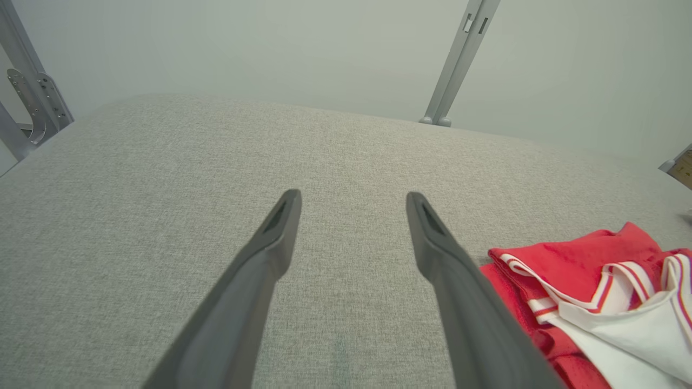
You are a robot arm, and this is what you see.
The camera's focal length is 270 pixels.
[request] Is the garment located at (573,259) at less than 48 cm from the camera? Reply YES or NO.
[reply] YES
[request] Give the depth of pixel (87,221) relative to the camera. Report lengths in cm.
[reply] 20.3 cm
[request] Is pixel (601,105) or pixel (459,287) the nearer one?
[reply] Pixel (459,287)
